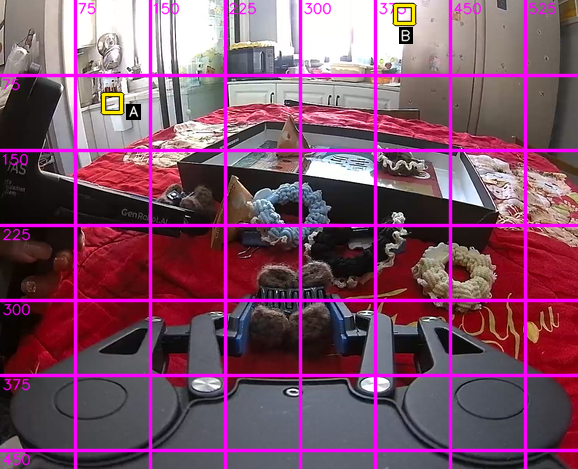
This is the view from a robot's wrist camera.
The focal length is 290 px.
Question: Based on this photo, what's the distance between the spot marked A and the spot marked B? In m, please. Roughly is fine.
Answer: 3.0

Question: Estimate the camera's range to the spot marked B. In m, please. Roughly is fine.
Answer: 1.1

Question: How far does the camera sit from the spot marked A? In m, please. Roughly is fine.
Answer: 2.5

